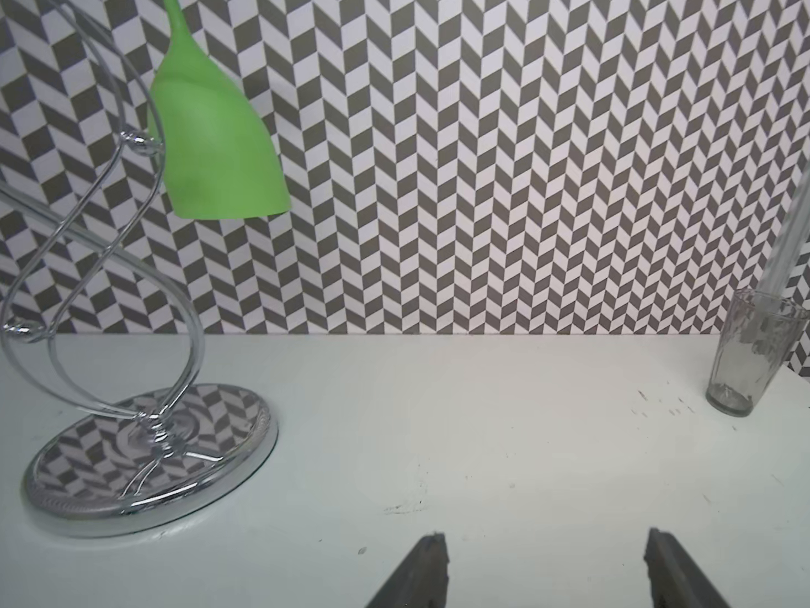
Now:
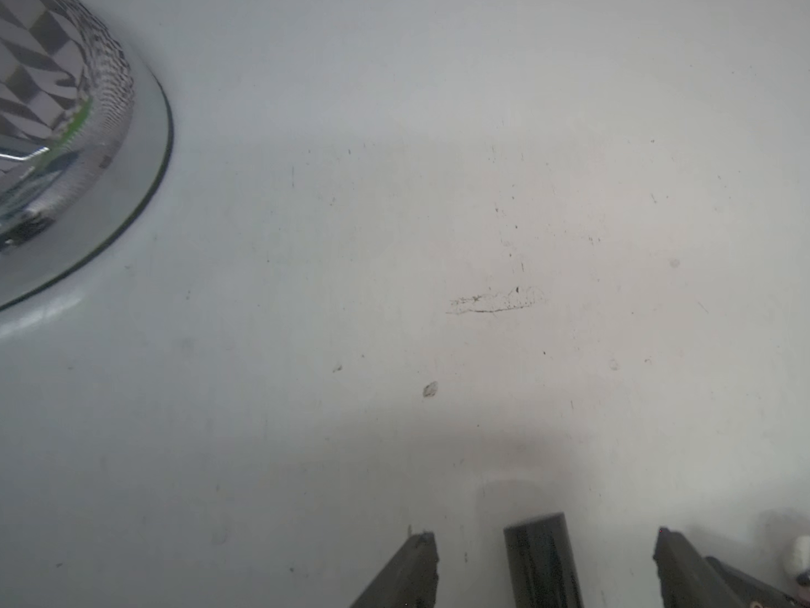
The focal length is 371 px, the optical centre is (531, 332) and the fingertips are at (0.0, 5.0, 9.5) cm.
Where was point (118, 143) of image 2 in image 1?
[253, 451]
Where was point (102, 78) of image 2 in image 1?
[257, 426]
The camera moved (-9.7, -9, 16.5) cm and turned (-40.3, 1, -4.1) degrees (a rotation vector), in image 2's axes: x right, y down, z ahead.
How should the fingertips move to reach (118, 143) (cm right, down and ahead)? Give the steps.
In image 1: (253, 451)
Lens distortion: small, but non-square pixels can throw off triangulation
Estimated depth ≈ 14.0 cm
Right of the camera ≈ -15.6 cm
Down from the camera ≈ -6.7 cm
From the fingertips = (right, down, depth) − fingertips = (-15.6, -6.7, 14.0) − (0.0, 5.0, 9.5) = (-15.6, -11.7, 4.5) cm
Would the fingertips close on that exact spot? no
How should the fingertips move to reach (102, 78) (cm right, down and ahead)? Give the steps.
In image 1: (257, 426)
Lens distortion: small, but non-square pixels can throw off triangulation
Estimated depth ≈ 14.7 cm
Right of the camera ≈ -17.0 cm
Down from the camera ≈ -9.4 cm
From the fingertips = (right, down, depth) − fingertips = (-17.0, -9.4, 14.7) − (0.0, 5.0, 9.5) = (-17.0, -14.4, 5.2) cm
Would the fingertips close on that exact spot? no
